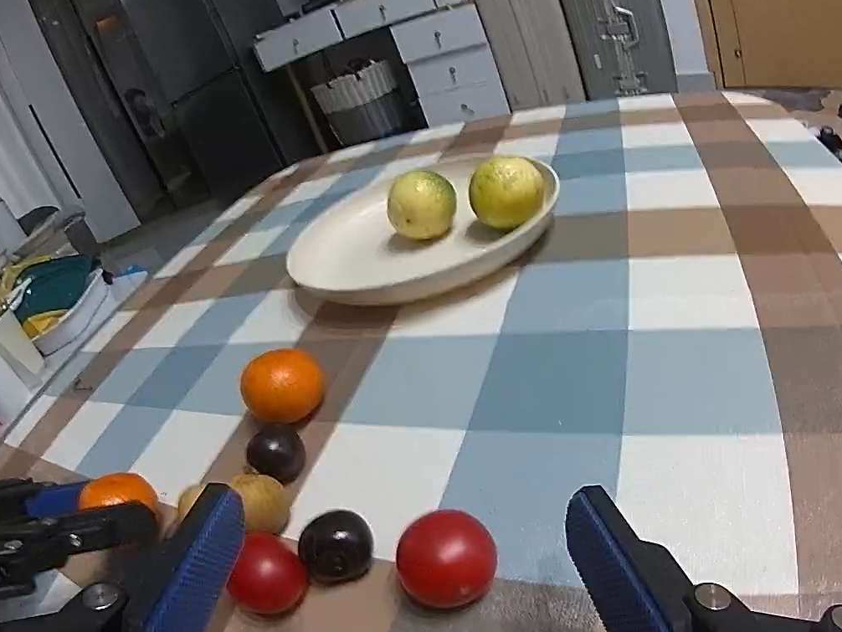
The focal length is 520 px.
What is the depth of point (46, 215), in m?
1.801
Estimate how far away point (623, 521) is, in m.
0.092
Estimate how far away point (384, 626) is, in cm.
15.7
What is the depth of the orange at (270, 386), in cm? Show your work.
Physical span ~ 4.1 cm
Endpoints: (240, 386), (324, 386)
Span in pixels = 324 - 240 = 84 px
Depth = focal length * physical span / span in pixels = 520 * 4.1 / 84 = 25.4 cm
